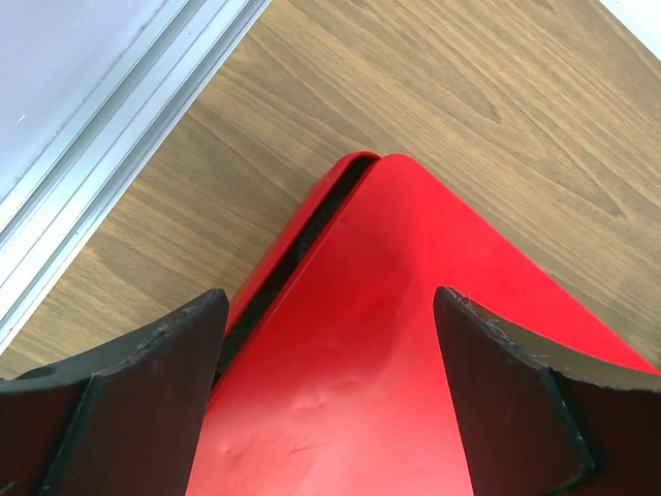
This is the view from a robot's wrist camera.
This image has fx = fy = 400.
1. hey which is further back, the point at (573, 64) or the point at (312, 34)
the point at (573, 64)
2. Find the depth of the point at (379, 193). In inches, please.
roughly 6.6 in
3. Taking depth into account, what's the distance between the point at (181, 261) and the point at (449, 298) (inches)?
roughly 5.9 in
